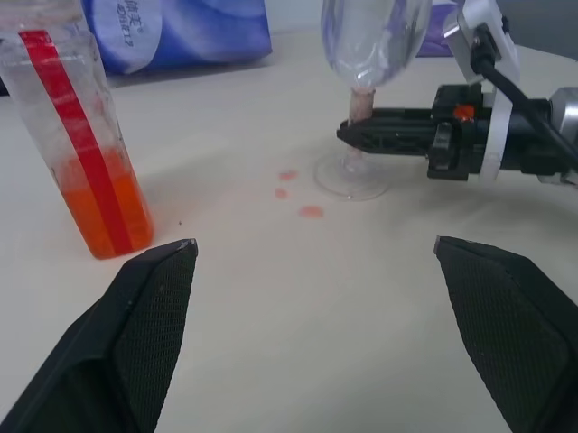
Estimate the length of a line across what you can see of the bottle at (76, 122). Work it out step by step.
True size: about 4.4 cm
Edge pixels: (32, 137), (113, 111)
Apparent size = sqrt((113 - 32)^2 + (137 - 111)^2) = 85 px
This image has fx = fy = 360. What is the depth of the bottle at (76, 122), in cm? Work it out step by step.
Depth = focal length * true size / apparent size = 360 * 4.4 / 85 = 18.6 cm
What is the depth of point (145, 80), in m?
0.518
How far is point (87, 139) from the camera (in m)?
0.198
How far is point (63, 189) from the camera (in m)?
0.210
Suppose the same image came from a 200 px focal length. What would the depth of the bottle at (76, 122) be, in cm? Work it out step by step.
Depth = focal length * true size / apparent size = 200 * 4.4 / 85 = 10.4 cm
